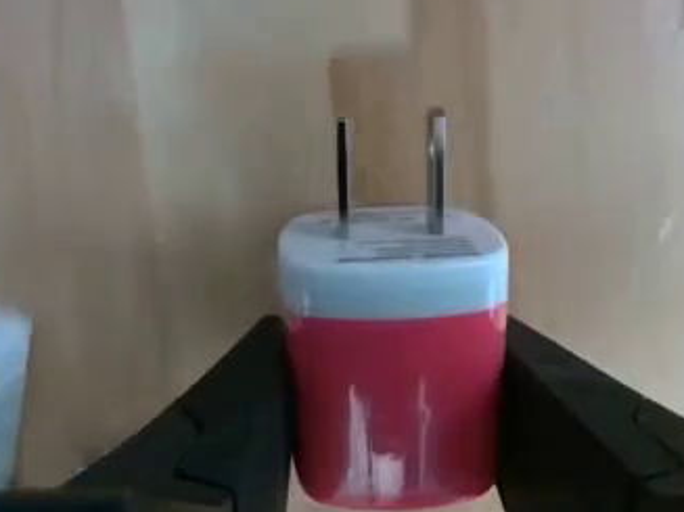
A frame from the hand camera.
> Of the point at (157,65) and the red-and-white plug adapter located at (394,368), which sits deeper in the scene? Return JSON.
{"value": "point at (157,65)"}
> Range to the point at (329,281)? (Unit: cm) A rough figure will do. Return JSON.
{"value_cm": 8}
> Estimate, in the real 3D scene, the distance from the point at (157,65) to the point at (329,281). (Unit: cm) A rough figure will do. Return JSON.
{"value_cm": 5}
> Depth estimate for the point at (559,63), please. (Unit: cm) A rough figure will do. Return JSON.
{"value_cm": 11}
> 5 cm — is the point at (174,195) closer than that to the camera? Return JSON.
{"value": false}
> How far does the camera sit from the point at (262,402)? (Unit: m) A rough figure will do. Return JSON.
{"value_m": 0.08}
